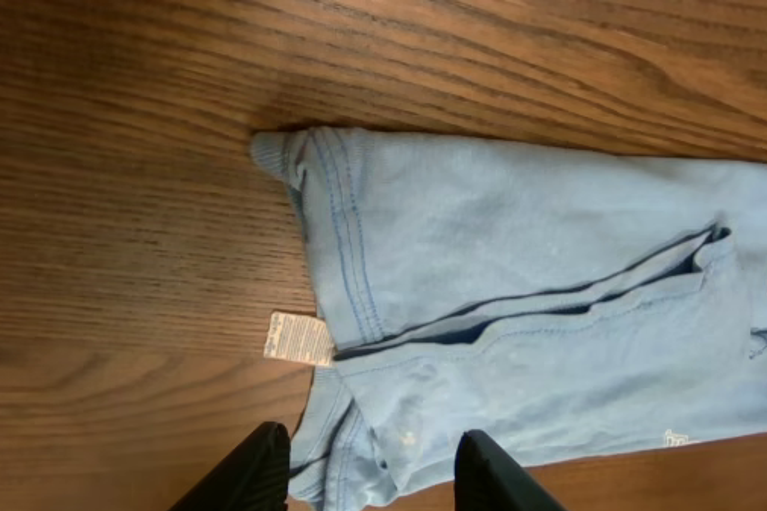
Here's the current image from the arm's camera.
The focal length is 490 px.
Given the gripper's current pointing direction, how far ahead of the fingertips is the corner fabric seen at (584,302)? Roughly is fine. 12 cm
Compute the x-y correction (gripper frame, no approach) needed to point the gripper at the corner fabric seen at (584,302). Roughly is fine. 9 cm right / 4 cm down
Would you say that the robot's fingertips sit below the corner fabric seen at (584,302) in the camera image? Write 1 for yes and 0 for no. 1
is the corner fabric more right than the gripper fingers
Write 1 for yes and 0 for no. 1
